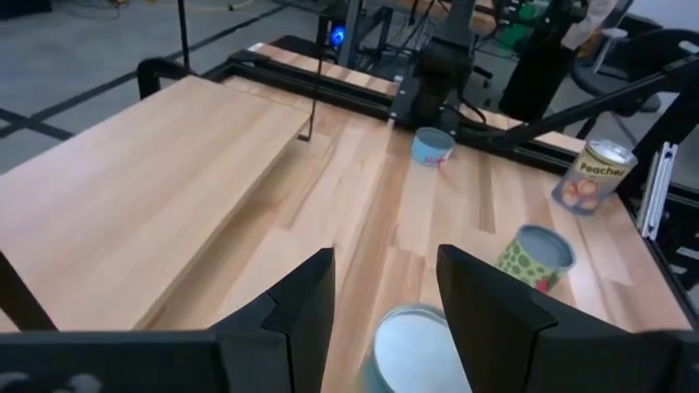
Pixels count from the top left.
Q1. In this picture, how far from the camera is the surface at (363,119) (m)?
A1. 0.63 m.

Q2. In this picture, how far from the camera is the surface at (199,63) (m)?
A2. 2.53 m.

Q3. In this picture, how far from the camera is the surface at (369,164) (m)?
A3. 0.53 m.

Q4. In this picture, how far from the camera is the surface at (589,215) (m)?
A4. 0.55 m.

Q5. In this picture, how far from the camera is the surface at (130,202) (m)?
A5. 0.32 m.

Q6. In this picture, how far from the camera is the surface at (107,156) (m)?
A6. 0.36 m.

